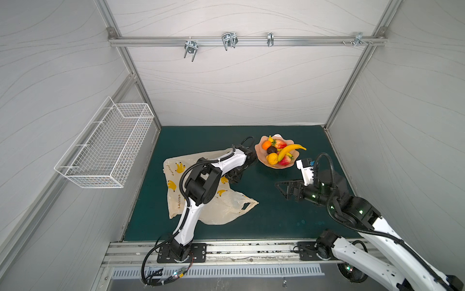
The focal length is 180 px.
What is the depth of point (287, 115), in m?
1.219
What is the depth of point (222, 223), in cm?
81.6
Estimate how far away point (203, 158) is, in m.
0.600
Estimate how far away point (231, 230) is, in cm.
82.1
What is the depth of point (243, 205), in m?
0.849
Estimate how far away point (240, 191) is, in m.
0.877
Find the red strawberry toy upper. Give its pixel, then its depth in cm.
(279, 144), 104.2 cm
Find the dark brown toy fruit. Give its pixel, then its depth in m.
(272, 149), 1.055 m
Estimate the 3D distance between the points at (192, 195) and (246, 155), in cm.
25.8
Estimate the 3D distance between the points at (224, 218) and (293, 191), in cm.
39.2
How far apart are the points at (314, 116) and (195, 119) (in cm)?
82.6
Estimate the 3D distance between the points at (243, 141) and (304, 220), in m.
0.489
